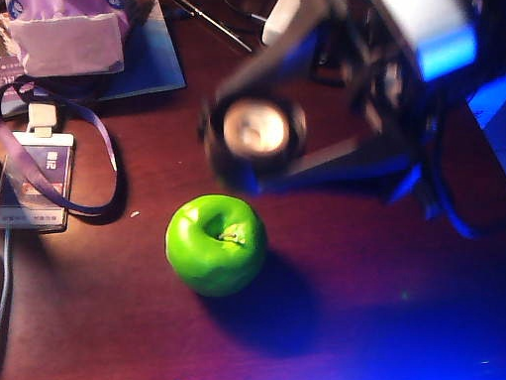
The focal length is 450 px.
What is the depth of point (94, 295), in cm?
38.0
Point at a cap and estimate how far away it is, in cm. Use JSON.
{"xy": [254, 133], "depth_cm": 27.5}
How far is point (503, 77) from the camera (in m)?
0.264
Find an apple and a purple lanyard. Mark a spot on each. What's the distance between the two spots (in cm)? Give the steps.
Apple: at (217, 244), depth ≈ 33.3 cm
Purple lanyard: at (33, 175), depth ≈ 42.1 cm
Offset in the image plane ≈ 18.3 cm
Depth offset = 42.1 - 33.3 = 8.8 cm
Distance = sqrt(offset in the image plane^2 + depth offset^2) = sqrt(18.3^2 + 8.8^2) = 20.3 cm
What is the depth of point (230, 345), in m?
0.366
